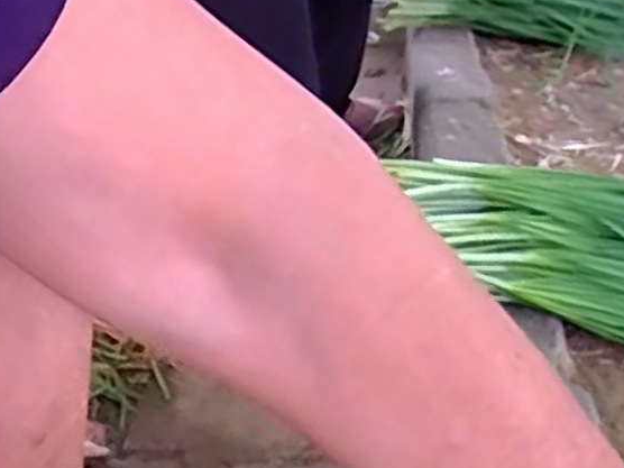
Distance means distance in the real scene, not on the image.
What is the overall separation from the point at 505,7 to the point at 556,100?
178 millimetres

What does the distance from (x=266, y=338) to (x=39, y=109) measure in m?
0.078

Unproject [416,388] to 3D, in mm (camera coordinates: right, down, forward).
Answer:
(26, 38, 219)

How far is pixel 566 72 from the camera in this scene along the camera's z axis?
1.096m

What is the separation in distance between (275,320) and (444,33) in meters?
1.030

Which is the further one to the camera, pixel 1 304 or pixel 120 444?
pixel 120 444

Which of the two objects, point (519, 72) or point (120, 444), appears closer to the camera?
point (120, 444)

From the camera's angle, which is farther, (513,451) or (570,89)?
(570,89)

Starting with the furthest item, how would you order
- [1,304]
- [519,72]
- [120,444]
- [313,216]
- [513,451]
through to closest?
[519,72], [120,444], [1,304], [513,451], [313,216]

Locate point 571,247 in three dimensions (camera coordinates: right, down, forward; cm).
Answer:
(18.5, 1.0, 62.7)

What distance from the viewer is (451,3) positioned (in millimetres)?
1162

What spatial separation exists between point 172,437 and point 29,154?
0.595 meters

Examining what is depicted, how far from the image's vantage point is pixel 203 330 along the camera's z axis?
0.216 m

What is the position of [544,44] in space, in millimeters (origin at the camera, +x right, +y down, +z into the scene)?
(304, -247, 1154)

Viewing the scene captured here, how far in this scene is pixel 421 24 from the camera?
1.187 m

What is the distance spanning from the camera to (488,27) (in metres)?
1.178

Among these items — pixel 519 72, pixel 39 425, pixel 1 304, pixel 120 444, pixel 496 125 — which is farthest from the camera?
pixel 519 72

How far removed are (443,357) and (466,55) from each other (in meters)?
0.957

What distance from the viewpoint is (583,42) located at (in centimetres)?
116.6

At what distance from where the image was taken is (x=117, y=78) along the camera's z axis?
0.568ft

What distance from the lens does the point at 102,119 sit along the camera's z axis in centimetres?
17.2

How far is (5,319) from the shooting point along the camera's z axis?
1.200 ft
